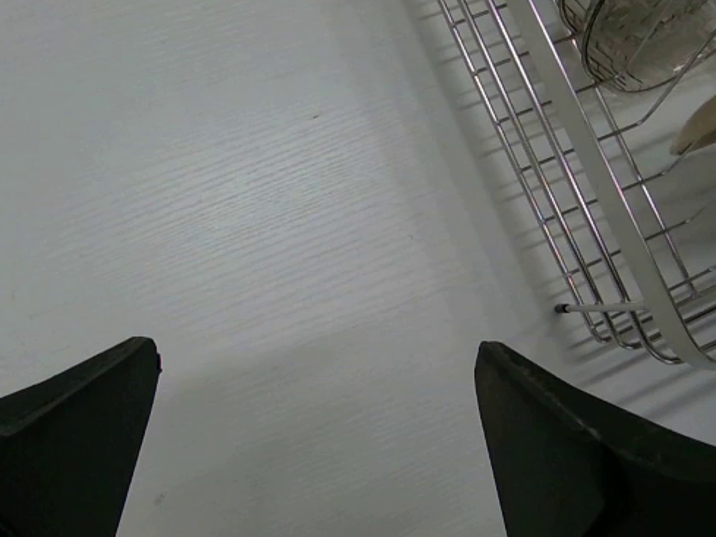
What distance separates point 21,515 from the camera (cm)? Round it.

8 centimetres

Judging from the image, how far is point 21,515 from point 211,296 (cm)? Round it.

22 centimetres

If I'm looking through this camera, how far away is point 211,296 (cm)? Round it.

30 centimetres

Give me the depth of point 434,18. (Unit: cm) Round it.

35 centimetres

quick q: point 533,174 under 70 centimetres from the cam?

yes

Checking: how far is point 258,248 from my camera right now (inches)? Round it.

12 inches

